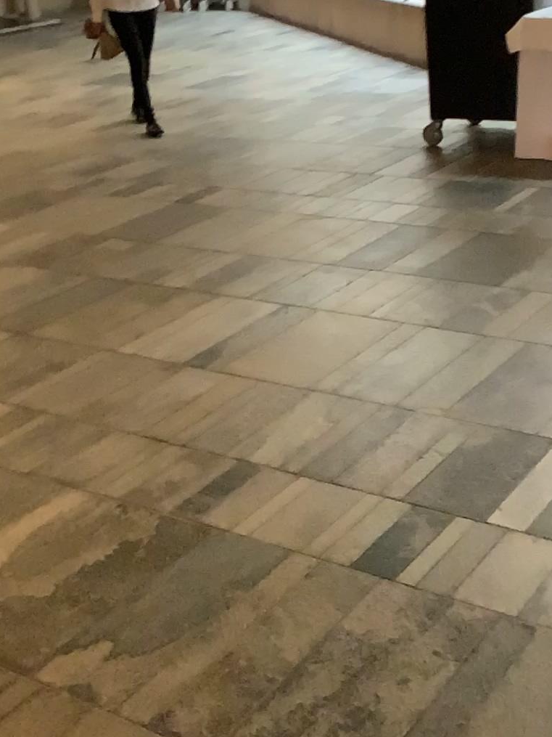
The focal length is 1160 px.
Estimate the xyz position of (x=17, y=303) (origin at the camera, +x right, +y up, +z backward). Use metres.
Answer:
(-1.01, 0.26, -4.59)

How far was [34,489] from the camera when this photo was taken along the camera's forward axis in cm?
314

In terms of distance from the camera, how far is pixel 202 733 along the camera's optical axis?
2195 millimetres

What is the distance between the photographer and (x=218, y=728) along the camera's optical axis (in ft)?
7.22

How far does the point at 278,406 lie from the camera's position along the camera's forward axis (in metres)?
3.47

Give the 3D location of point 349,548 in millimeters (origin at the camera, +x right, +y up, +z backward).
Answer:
(170, -410, -2726)

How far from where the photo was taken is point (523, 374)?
3.52 m

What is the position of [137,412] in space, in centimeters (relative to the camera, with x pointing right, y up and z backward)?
(-41, -13, -353)

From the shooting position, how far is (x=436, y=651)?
234 cm

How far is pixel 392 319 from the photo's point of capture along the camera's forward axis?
4.03 metres

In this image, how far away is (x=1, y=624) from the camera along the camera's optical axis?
2580 millimetres

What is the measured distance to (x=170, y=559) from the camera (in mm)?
2756
